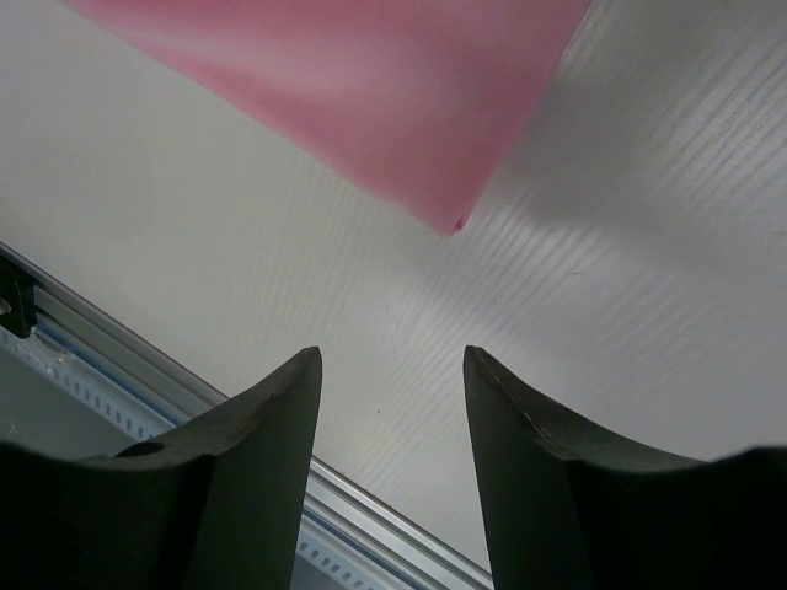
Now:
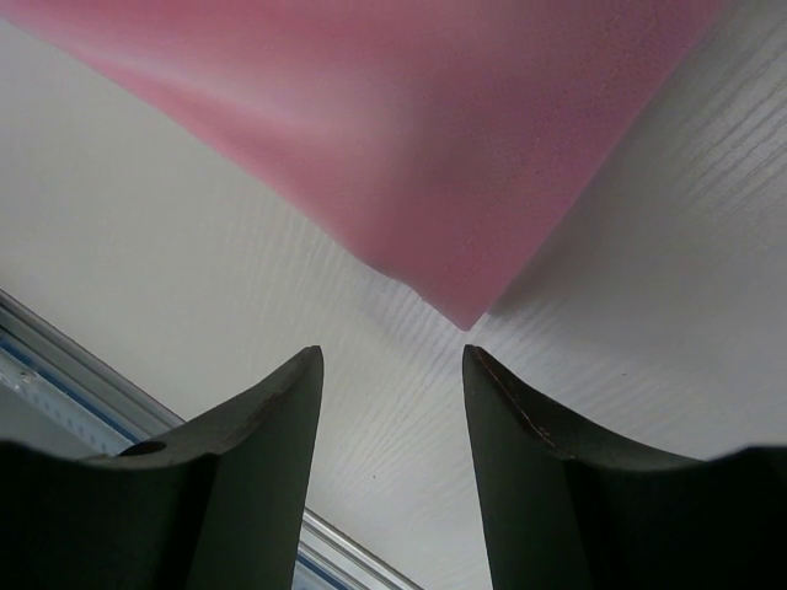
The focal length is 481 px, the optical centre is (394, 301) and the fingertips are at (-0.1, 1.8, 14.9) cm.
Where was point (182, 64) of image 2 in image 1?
[222, 44]
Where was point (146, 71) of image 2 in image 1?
[193, 53]
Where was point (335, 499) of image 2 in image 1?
[344, 443]
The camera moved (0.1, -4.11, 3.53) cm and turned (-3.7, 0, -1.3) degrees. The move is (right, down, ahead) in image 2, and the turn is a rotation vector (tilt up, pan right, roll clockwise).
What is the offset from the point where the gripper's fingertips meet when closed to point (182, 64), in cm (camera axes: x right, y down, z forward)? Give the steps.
Same point in image 1: (222, 44)
Lens distortion: small
Without the rotation = (222, 44) rotated by (3.7, 0, 1.3) degrees = (222, -1)
Shift in y = -1 − 64 = -65 px
Pixels from centre = -1 − 301 = -302 px
Depth = (focal length × move down − pixels from centre × move ahead) ÷ shift = (481 × (-4.11) − (-302) × 3.53) ÷ (-65) = (-1976.91 − (-1066.06)) ÷ (-65) = -910.85 ÷ (-65) = 14.0 cm
Right of the camera ≈ -6.3 cm
Down from the camera ≈ -7.0 cm
From the fingertips = (right, down, depth) − fingertips = (-6.3, -7.0, 14.0) − (-0.1, 1.8, 14.9) = (-6.2, -8.8, -0.9) cm
Between the fingers? no
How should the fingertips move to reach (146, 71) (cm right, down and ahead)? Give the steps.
Same point in image 1: (193, 53)
Lens distortion: small
Without the rotation = (193, 53) rotated by (3.7, 0, 1.3) degrees = (192, 8)
Shift in y = 8 − 71 = -63 px
Pixels from centre = 8 − 301 = -293 px
Depth = (focal length × move down − pixels from centre × move ahead) ÷ shift = (481 × (-4.11) − (-293) × 3.53) ÷ (-63) = (-1976.91 − (-1034.29)) ÷ (-63) = -942.62 ÷ (-63) = 15.0 cm
Right of the camera = (x − centre x) × depth ÷ focal length = (146 − 394) × 15.0 ÷ 481 = -7.7 cm
Down from the camera = (y − centre y) × depth ÷ focal length = (71 − 301) × 15.0 ÷ 481 = -7.2 cm
From the fingertips = (right, down, depth) − fingertips = (-7.7, -7.2, 15.0) − (-0.1, 1.8, 14.9) = (-7.6, -9.0, 0.1) cm
Between the fingers? no
